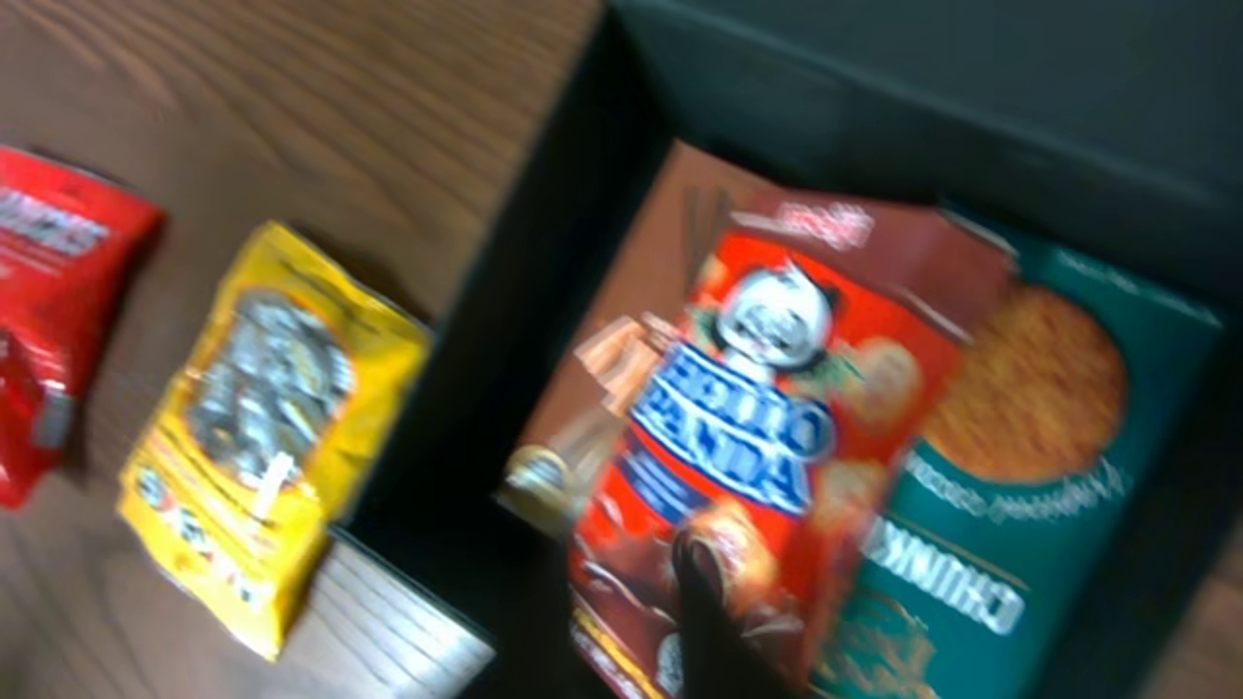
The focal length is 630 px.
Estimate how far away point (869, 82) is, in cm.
16.5
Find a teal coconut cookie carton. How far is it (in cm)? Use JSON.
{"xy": [1045, 430], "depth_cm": 17.7}
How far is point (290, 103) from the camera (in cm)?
30.8
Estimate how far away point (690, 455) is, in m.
0.158
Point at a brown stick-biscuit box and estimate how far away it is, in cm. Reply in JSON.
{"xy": [702, 187], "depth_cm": 22.4}
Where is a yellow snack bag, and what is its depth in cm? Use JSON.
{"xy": [261, 443], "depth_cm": 26.3}
